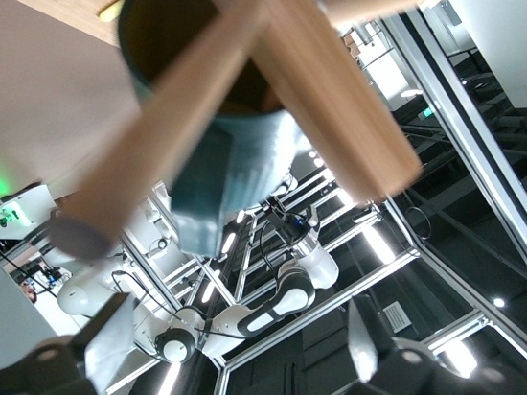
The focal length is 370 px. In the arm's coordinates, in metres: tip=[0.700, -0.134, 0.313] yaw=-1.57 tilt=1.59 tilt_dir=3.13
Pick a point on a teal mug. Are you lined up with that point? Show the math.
Teal mug: at (240, 161)
Spot straight below the gripper: above the image
Gap right in the image ≈ 0.041 m
Gap up in the image ≈ 0.015 m, ignoring height (the point only appears below the landing spot because of the viewpoint)
Image right, in the arm's axes = (cos(yaw), sin(yaw)) = (cos(-1.57), sin(-1.57)) = (0.001, -1.000)
Image up, in the arm's axes = (-sin(yaw), cos(yaw)) = (1.000, 0.001)
Move = gap right × image right + gap up × image up = 0.041 × (0.001, -1.000) + 0.015 × (1.000, 0.001) = (0.015, -0.041) m
Target = tip + move = (0.700, -0.134) + (0.015, -0.041) = (0.715, -0.175) m
Length of the move = √(0.015² + (-0.041)²) = 0.044 m
Lined up (within 0.02 m)? 0.044 ≥ 0.02, so no
